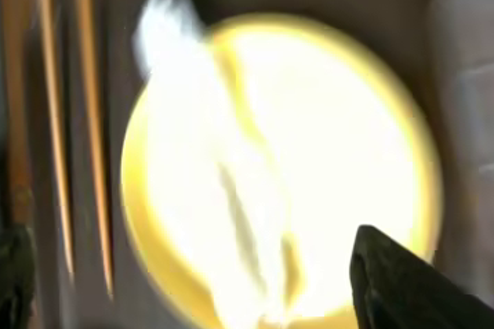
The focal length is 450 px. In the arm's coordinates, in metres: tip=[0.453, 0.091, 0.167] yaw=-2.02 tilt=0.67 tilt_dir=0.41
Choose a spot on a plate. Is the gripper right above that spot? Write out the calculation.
Plate: at (344, 156)
Where the gripper would land: (351, 163)
Error right in the image: about -0.004 m
Error up in the image: about 0.003 m
Image right, in the arm's axes = (cos(yaw), sin(yaw)) = (cos(-2.02), sin(-2.02)) = (-0.434, -0.901)
Image up, in the arm's axes = (-sin(yaw), cos(yaw)) = (0.901, -0.434)
Move = error right * image right + error up * image up = -0.004 * (-0.434, -0.901) + 0.003 * (0.901, -0.434) = (0.004, 0.002) m
New position = tip + move = (0.453, 0.091) + (0.004, 0.002) = (0.457, 0.093) m
Length of the move = sqrt(0.004^2 + 0.002^2) = 0.004 m
Lined up (within 0.02 m)? 0.004 < 0.02, so yes
